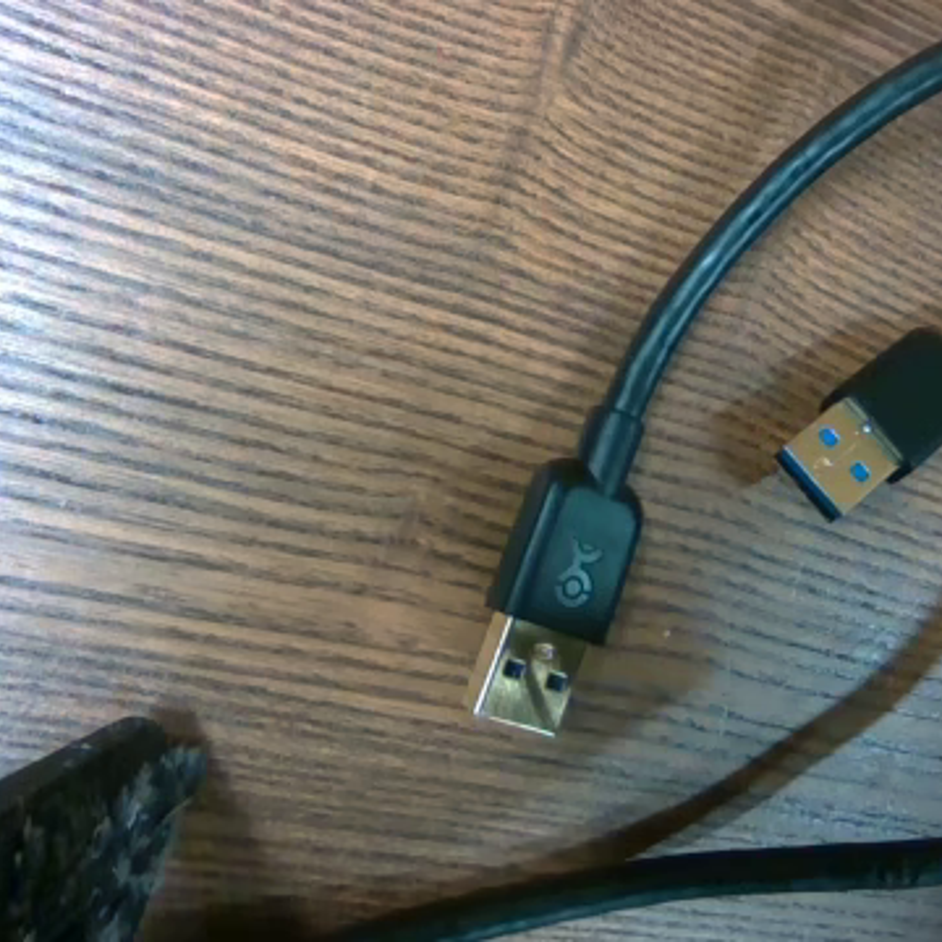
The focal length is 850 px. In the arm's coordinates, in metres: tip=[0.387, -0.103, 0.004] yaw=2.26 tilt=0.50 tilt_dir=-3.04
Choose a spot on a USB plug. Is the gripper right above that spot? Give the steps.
USB plug: pixel (911, 396)
Going straight down, the gripper lands at: (547, 735)
Gap right in the picture ~ 0.048 m
Gap up in the picture ~ 0.044 m
Picture right, in the arm's axes = (cos(yaw), sin(yaw)) = (cos(2.26), sin(2.26)) = (-0.636, 0.772)
Picture up, in the arm's axes = (-sin(yaw), cos(yaw)) = (-0.772, -0.636)
Move = gap right * picture right + gap up * picture up = 0.048 * (-0.636, 0.772) + 0.044 * (-0.772, -0.636) = (-0.064, 0.009) m
Target = tip + move = (0.387, -0.103) + (-0.064, 0.009) = (0.323, -0.094) m
Length of the move = sqrt((-0.064)**2 + 0.009**2) = 0.065 m
Lined up (within 0.02 m)? 0.065 >= 0.02, so no
